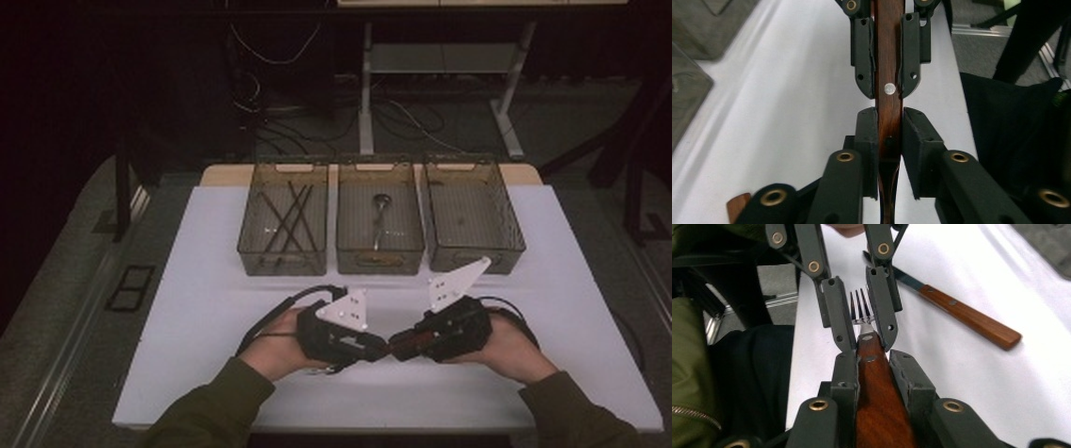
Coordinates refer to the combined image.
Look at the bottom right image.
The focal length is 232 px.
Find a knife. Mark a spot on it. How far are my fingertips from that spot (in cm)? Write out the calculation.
Where the fingertips would meet: pixel (867, 364), depth ≈ 11.2 cm
Knife: pixel (965, 314), depth ≈ 20.0 cm
Forward = object depth − fingertip depth = 20.0 − 11.2 = 8.8 cm
Right of the fingertips ≈ 9.2 cm
Down from the fingertips ≈ -3.9 cm
Straight-line distance = √(forward² + right² + down²) = √(8.8² + 9.2² + (-3.9)²) = 13.3 cm
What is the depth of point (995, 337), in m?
0.182
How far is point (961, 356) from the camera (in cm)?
19.0
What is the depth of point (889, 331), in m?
0.113
